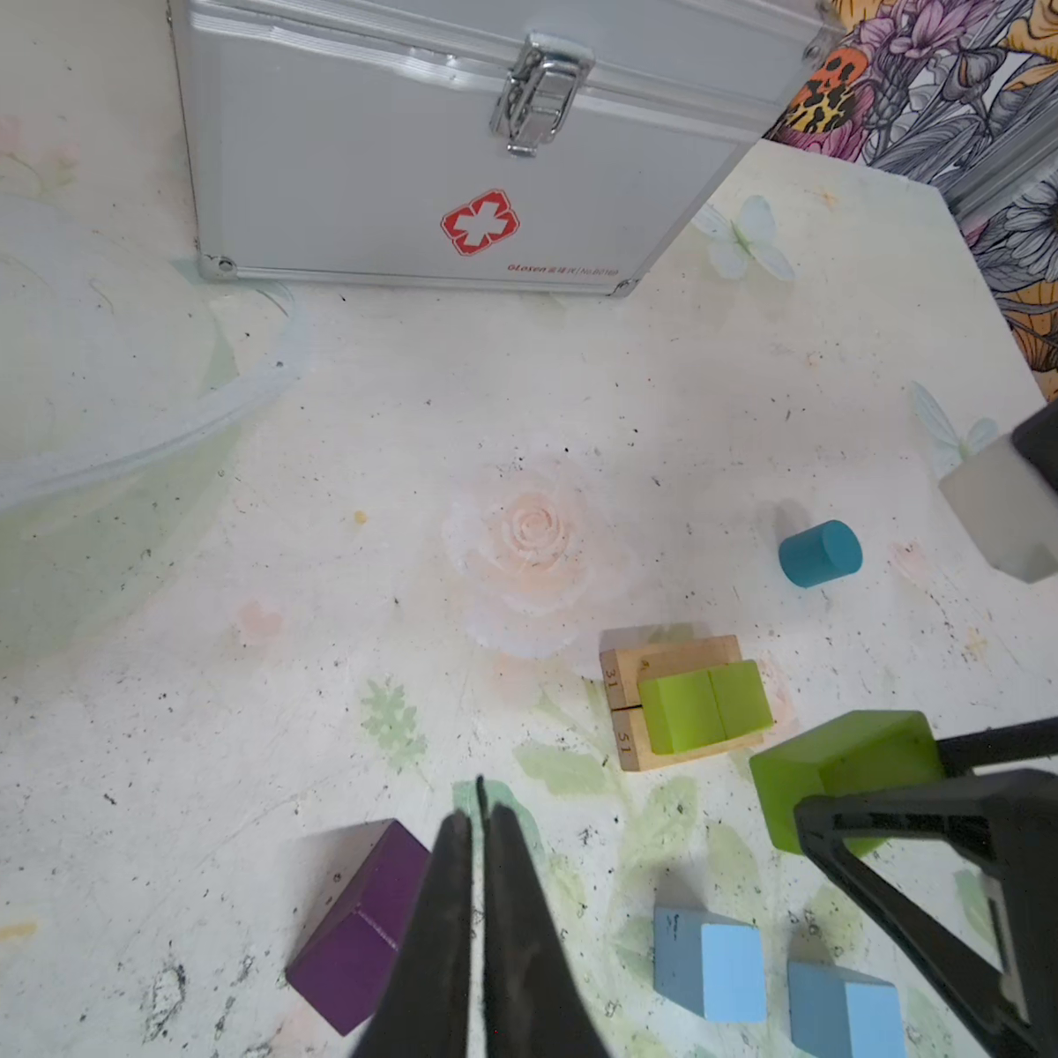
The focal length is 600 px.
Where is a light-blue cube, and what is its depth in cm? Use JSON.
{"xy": [711, 979], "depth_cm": 22.7}
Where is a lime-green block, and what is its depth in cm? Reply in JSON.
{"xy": [865, 751], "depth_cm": 20.0}
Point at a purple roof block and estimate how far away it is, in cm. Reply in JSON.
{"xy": [341, 967], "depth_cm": 19.6}
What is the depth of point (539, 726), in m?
0.266
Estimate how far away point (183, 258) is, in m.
0.279
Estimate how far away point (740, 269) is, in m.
0.442
